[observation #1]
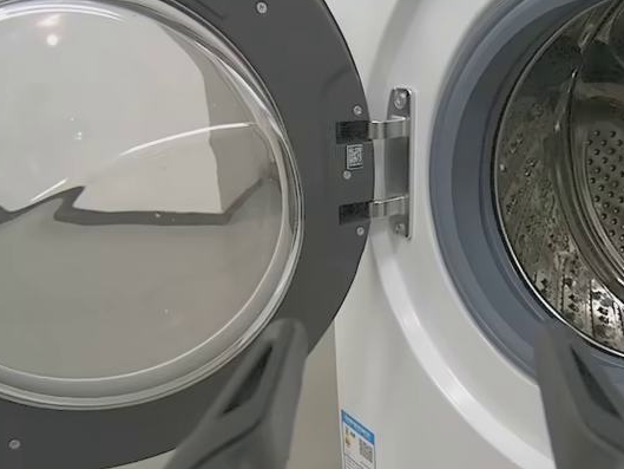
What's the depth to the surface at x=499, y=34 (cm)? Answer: 42 cm
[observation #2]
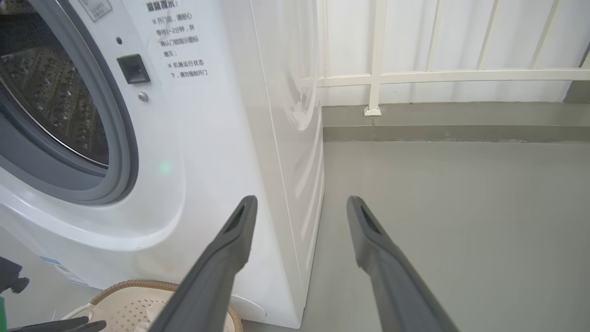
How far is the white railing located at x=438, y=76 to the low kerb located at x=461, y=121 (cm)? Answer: 20 cm
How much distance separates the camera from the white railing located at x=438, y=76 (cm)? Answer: 85 cm
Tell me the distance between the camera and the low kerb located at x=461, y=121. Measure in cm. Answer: 86 cm
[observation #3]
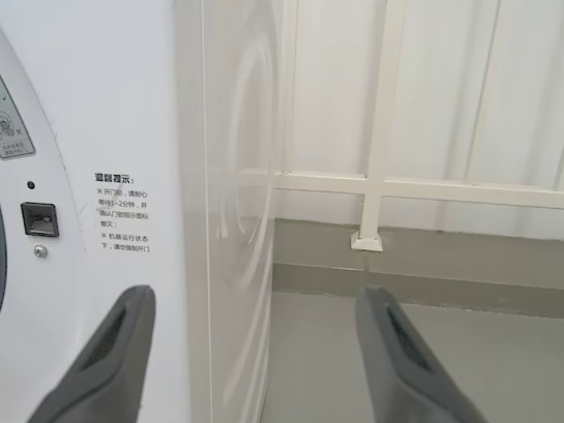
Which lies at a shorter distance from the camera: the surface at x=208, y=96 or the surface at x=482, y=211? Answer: the surface at x=208, y=96
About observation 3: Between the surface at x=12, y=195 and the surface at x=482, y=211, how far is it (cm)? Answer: 117 cm
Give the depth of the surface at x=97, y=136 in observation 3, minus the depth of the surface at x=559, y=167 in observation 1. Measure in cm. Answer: -49 cm
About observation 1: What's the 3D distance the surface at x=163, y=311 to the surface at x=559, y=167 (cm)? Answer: 55 cm
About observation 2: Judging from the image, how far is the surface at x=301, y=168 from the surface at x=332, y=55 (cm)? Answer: 80 cm
